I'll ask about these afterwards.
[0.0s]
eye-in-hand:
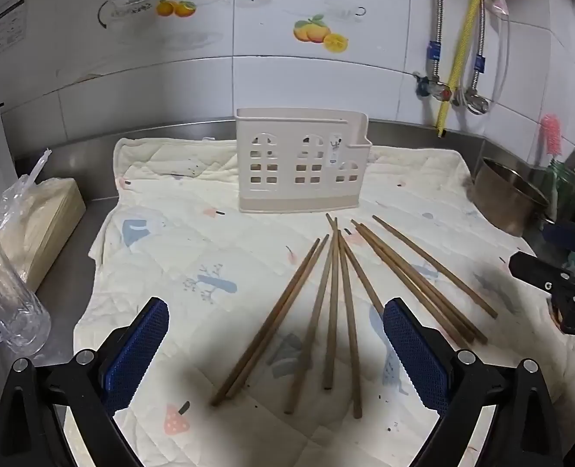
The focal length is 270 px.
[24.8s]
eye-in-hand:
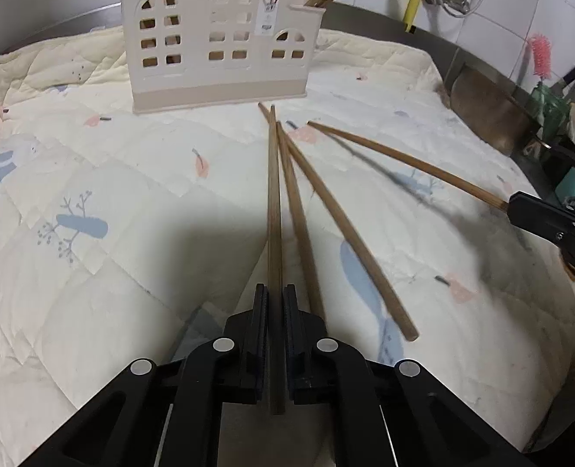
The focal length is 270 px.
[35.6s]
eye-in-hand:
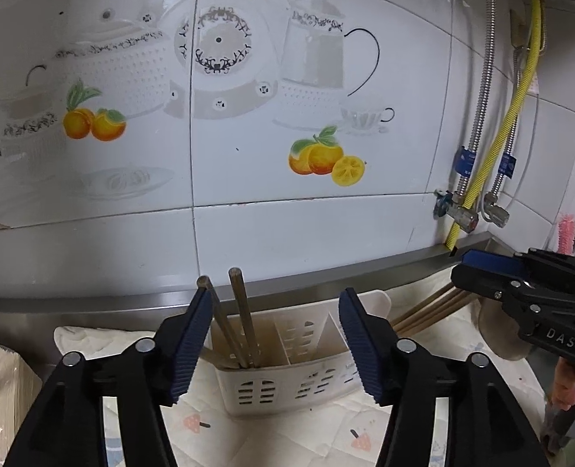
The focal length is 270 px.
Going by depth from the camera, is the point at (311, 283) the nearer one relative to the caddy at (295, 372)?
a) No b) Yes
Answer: a
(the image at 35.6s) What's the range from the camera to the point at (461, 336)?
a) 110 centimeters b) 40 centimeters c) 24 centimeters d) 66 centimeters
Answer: b
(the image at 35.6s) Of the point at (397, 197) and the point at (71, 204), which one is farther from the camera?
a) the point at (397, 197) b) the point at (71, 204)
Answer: a
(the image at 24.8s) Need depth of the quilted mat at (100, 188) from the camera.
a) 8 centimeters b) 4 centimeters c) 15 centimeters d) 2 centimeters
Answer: c
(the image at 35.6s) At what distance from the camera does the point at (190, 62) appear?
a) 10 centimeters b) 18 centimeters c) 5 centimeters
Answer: b
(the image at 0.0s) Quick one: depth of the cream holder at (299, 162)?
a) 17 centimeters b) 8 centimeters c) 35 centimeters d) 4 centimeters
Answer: c
